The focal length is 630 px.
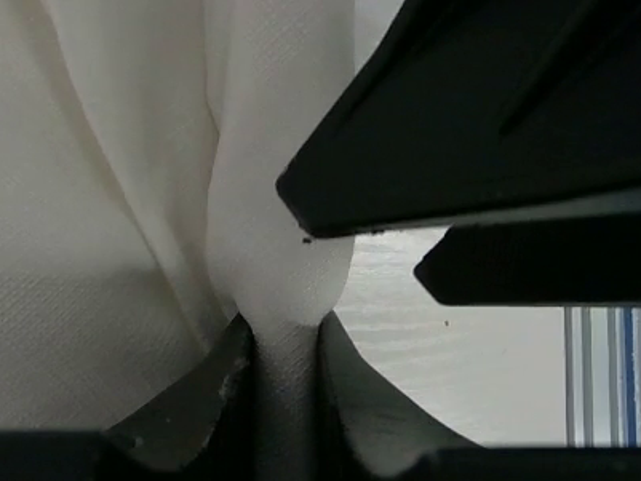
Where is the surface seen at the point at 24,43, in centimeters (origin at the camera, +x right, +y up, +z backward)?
(-5.7, 3.8, -11.8)

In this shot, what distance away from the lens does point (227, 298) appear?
14.0 centimetres

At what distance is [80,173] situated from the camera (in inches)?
4.92

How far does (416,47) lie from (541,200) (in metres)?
0.03

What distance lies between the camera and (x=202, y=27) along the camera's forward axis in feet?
0.49

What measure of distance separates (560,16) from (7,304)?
0.10 metres

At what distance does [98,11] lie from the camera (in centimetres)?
13.0

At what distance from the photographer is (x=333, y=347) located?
0.389 ft

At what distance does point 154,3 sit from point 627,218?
11.3 cm

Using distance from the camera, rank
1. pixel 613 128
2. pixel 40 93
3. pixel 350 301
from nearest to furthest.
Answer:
pixel 613 128 → pixel 40 93 → pixel 350 301

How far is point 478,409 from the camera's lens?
0.23m

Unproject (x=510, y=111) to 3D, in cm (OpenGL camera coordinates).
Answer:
(2.4, 1.6, -8.0)

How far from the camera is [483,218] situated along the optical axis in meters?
0.09

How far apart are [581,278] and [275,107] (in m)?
0.07

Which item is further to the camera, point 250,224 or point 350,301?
point 350,301

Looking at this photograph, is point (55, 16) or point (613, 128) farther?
point (55, 16)

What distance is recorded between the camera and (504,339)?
24.2 centimetres

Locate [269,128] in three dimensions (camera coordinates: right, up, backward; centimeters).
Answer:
(-1.1, 2.3, -13.0)

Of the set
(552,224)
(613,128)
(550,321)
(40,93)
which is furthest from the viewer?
(550,321)

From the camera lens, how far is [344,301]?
180 millimetres

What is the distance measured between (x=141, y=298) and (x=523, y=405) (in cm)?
17.5

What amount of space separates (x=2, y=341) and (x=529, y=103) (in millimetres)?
97

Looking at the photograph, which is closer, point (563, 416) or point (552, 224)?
point (552, 224)
